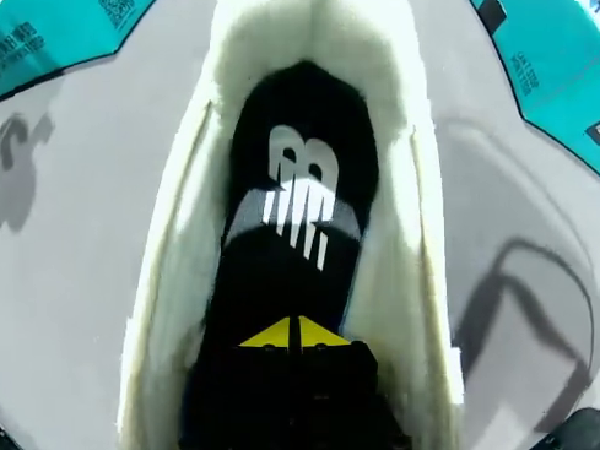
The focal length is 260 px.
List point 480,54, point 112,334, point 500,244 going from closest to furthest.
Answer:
1. point 112,334
2. point 500,244
3. point 480,54

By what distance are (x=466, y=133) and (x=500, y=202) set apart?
0.196ft

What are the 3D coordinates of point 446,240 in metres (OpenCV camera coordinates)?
(0.095, 0.010, 0.150)

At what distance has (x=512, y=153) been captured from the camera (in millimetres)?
164

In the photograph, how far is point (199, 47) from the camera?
165 mm

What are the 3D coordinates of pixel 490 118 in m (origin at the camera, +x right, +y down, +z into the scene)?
(0.165, -0.092, 0.167)

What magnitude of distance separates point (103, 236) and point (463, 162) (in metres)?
0.258

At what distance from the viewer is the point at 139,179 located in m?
0.148

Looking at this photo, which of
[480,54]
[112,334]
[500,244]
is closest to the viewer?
[112,334]

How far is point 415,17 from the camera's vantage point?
18.1 centimetres

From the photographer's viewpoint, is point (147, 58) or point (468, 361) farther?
point (147, 58)

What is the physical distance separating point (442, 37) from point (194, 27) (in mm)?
236

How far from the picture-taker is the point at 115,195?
0.145m

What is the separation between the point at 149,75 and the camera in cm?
16.0

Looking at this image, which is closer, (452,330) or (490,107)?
(452,330)

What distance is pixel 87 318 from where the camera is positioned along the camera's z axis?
5.14 inches

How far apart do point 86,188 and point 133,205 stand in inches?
2.06

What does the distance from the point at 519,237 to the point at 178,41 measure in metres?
0.328

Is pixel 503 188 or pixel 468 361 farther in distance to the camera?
pixel 503 188

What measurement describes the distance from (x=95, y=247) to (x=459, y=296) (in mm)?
250

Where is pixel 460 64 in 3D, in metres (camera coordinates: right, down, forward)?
(0.151, -0.150, 0.175)

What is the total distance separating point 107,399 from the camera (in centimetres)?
12.0

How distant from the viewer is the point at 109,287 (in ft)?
0.445
